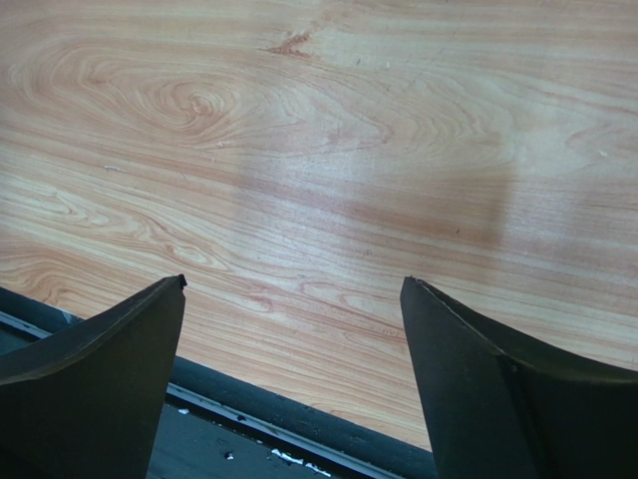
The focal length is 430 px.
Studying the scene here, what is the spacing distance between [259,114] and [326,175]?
0.167 feet

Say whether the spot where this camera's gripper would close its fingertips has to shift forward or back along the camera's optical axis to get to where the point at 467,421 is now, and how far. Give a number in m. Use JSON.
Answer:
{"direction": "back", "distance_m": 0.053}

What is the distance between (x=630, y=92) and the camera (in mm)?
184

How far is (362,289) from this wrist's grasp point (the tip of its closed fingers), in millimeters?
95

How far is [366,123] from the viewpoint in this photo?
21.9cm

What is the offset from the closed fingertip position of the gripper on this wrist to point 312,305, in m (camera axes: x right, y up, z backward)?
(0.006, -0.022, -0.100)

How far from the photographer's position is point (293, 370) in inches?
10.30

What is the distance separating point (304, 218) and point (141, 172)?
11.4 cm

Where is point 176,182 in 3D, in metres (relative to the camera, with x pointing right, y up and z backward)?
(-0.089, 0.036, -0.262)

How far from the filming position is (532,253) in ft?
0.68

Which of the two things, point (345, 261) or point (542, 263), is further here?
point (345, 261)

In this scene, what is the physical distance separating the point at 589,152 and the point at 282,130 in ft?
0.48

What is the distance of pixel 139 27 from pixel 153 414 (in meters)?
0.23

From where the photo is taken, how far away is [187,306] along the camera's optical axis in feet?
0.91

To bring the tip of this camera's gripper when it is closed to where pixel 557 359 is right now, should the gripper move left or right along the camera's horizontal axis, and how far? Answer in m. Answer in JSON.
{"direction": "right", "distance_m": 0.053}

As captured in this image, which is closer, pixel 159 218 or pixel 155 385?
pixel 155 385

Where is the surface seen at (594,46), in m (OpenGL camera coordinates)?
(0.115, 0.080, -0.184)

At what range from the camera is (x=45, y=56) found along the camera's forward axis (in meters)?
0.28

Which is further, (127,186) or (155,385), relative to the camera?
(127,186)

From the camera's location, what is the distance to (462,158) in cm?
20.9

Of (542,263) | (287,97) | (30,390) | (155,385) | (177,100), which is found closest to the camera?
(30,390)

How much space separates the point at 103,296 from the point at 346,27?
24.1 cm

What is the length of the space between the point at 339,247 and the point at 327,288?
0.082 feet

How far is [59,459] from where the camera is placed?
7.1 centimetres

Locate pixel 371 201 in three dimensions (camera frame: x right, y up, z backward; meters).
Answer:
(0.027, 0.020, -0.227)

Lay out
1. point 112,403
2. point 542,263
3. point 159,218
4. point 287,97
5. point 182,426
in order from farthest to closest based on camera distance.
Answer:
point 182,426 > point 159,218 > point 287,97 > point 542,263 > point 112,403

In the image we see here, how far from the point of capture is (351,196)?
22.9 centimetres
